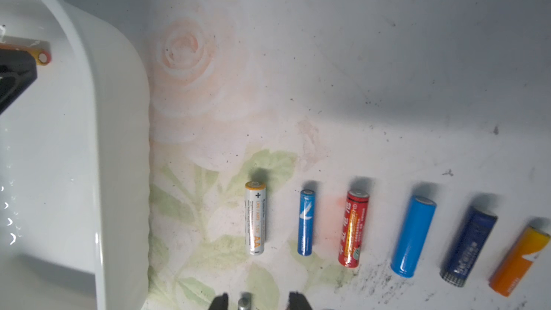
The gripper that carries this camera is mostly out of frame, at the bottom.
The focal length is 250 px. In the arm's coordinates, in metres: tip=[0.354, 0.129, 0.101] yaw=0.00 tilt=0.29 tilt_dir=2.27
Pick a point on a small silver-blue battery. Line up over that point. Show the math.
Small silver-blue battery: pixel (307, 195)
Spot straight below the gripper: (276, 205)
Offset right in the image ≈ 0.020 m
Offset up in the image ≈ 0.012 m
Image right, in the arm's axes = (cos(yaw), sin(yaw)) = (cos(0.00), sin(0.00)) = (1.000, 0.000)
Image up, in the arm's axes = (-sin(yaw), cos(yaw)) = (0.000, 1.000)
Move = offset right · image right + offset up · image up = 0.020 · (1.000, 0.000) + 0.012 · (0.000, 1.000) = (0.020, 0.012) m
New position = tip + move = (0.354, 0.129) + (0.020, 0.012) = (0.374, 0.141) m
Length of the move = √(0.020² + 0.012²) = 0.023 m
Lined up already (within 0.02 m)? 0.023 ≥ 0.02, so no
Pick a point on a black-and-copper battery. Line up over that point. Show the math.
Black-and-copper battery: pixel (243, 305)
Spot straight below the gripper: (276, 205)
Offset right in the image ≈ -0.025 m
Offset up in the image ≈ -0.082 m
Image right, in the arm's axes = (cos(yaw), sin(yaw)) = (cos(0.00), sin(0.00)) = (1.000, 0.000)
Image up, in the arm's axes = (-sin(yaw), cos(yaw)) = (0.000, 1.000)
Move = offset right · image right + offset up · image up = -0.025 · (1.000, 0.000) + (-0.082) · (0.000, 1.000) = (-0.025, -0.082) m
New position = tip + move = (0.354, 0.129) + (-0.025, -0.082) = (0.329, 0.047) m
Length of the move = √((-0.025)² + (-0.082)²) = 0.086 m
Lined up already (within 0.02 m)? 0.086 ≥ 0.02, so no
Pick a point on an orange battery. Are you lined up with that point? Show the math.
Orange battery: pixel (515, 264)
Spot straight below the gripper: (276, 205)
Offset right in the image ≈ 0.148 m
Offset up in the image ≈ -0.022 m
Image right, in the arm's axes = (cos(yaw), sin(yaw)) = (cos(0.00), sin(0.00)) = (1.000, 0.000)
Image up, in the arm's axes = (-sin(yaw), cos(yaw)) = (0.000, 1.000)
Move = offset right · image right + offset up · image up = 0.148 · (1.000, 0.000) + (-0.022) · (0.000, 1.000) = (0.148, -0.022) m
New position = tip + move = (0.354, 0.129) + (0.148, -0.022) = (0.502, 0.107) m
Length of the move = √(0.148² + (-0.022)²) = 0.150 m
Lined up (within 0.02 m)? 0.150 ≥ 0.02, so no
